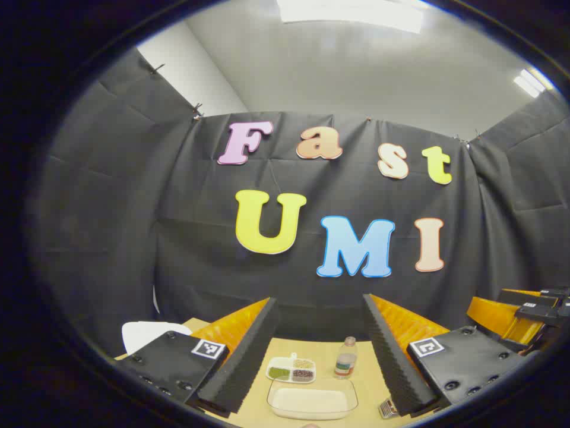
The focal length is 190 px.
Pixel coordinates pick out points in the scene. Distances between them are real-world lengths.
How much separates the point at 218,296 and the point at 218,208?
1.723ft

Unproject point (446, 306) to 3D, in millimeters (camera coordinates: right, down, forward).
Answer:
(771, 531, 567)

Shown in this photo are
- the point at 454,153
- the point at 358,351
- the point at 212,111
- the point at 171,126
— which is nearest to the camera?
the point at 358,351

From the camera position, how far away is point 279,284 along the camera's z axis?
0.857 m

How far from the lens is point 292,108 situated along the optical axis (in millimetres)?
2356

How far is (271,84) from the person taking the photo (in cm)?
195.4

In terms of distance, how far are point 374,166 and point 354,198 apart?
23.5 centimetres

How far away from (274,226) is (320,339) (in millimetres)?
721

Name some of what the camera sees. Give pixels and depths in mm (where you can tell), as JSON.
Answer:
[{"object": "divided grain dish", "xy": [291, 370]}, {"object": "small bottle", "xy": [345, 358], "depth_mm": 404}]

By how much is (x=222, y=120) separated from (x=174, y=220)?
78.0 cm

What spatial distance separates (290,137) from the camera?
3.295ft

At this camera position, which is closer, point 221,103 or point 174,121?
point 174,121

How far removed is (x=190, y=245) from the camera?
944 millimetres

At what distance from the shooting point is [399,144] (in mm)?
877

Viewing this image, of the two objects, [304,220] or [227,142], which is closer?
[304,220]

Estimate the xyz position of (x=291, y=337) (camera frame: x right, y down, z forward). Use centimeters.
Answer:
(-0.1, 73.9, 80.3)

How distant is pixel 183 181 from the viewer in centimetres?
102.8

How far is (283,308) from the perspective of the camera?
0.834m
